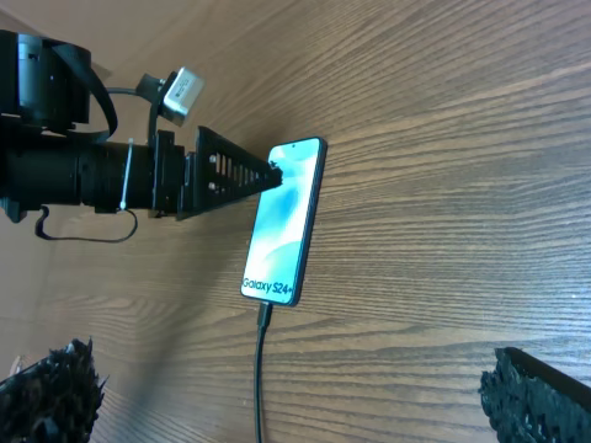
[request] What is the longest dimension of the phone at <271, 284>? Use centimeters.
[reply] 15.5 cm
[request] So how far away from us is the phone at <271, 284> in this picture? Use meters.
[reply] 0.365 m
